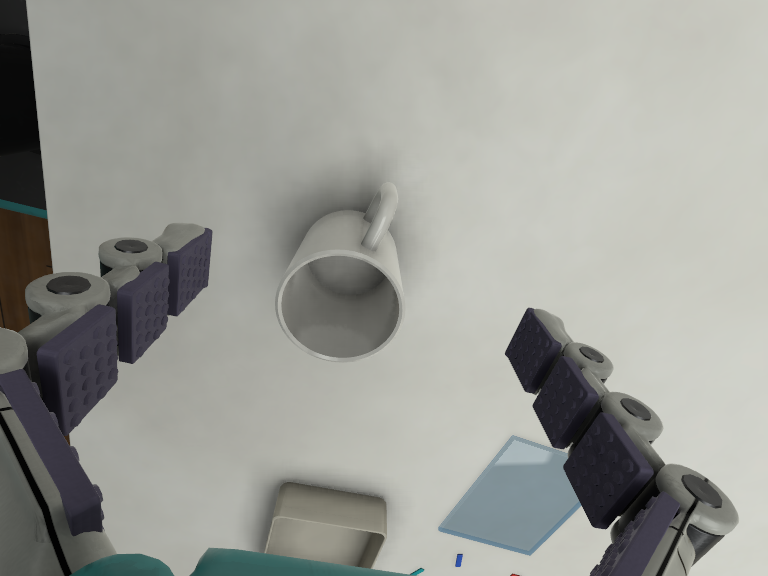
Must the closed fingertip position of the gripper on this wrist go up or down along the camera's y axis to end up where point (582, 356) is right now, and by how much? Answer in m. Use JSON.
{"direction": "down", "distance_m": 0.019}

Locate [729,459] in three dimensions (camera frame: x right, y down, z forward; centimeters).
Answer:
(40.1, 19.9, 46.6)

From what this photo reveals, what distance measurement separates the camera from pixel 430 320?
1.232ft

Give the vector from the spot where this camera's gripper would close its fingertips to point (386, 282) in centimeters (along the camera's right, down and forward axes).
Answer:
(0.7, -0.7, 18.8)

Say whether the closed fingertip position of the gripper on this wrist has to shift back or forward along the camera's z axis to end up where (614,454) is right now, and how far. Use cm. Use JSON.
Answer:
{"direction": "back", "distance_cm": 5.4}

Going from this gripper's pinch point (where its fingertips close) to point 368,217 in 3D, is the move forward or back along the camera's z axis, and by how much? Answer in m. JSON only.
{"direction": "forward", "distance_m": 0.153}

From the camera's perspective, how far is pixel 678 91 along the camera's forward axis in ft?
0.951

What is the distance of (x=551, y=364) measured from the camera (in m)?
0.135

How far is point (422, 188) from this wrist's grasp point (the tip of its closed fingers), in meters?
0.192

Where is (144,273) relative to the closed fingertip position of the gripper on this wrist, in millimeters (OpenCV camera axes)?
(-56, -6, -47)

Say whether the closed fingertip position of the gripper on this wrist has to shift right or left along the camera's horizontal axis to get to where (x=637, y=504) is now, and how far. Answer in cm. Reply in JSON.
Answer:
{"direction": "right", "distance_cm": 6.4}

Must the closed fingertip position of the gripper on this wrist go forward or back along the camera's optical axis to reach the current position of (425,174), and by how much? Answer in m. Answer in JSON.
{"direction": "forward", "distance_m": 0.165}

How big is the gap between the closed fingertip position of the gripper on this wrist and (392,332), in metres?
0.122

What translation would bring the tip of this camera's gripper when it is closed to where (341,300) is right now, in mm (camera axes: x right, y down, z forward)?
(-32, 8, 195)

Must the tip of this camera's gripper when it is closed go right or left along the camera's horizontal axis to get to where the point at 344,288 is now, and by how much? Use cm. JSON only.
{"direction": "left", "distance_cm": 3.0}

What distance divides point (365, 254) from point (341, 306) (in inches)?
4.05

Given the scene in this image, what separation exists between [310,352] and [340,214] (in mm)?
109

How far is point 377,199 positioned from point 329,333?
10.5 centimetres

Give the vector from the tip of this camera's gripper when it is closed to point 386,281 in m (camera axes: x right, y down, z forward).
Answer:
(0.007, -0.008, 0.190)

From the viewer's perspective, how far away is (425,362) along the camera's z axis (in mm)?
398
